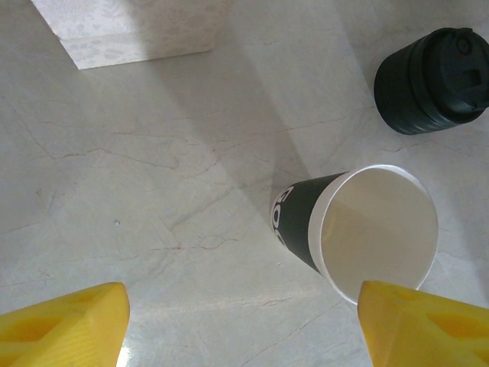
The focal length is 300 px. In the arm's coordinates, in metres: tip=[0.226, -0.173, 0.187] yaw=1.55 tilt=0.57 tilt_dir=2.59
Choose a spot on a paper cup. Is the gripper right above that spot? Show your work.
Paper cup: at (362, 225)
Where the gripper would land: (179, 232)
Error right in the image ~ 0.145 m
Error up in the image ~ 0.005 m
Image right, in the arm's axes = (cos(yaw), sin(yaw)) = (cos(1.55), sin(1.55)) = (0.021, 1.000)
Image up, in the arm's axes = (-sin(yaw), cos(yaw)) = (-1.000, 0.021)
Move = error right * image right + error up * image up = 0.145 * (0.021, 1.000) + 0.005 * (-1.000, 0.021) = (-0.002, 0.145) m
Target = tip + move = (0.226, -0.173) + (-0.002, 0.145) = (0.224, -0.028) m
Distance to move = sqrt((-0.002)**2 + 0.145**2) = 0.145 m
Lined up (within 0.02 m)? 0.145 >= 0.02, so no
